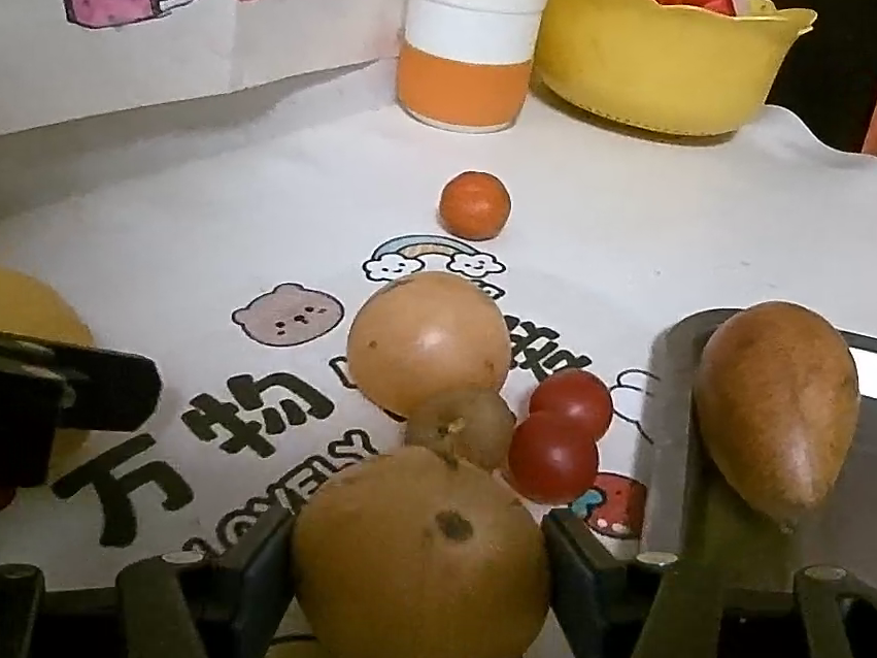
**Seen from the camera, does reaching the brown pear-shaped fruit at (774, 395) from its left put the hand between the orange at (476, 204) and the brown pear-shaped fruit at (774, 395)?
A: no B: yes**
B

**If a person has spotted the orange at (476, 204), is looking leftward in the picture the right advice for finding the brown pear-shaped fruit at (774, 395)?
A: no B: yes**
A

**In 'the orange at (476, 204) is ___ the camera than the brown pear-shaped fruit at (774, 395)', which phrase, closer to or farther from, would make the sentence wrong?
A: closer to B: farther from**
A

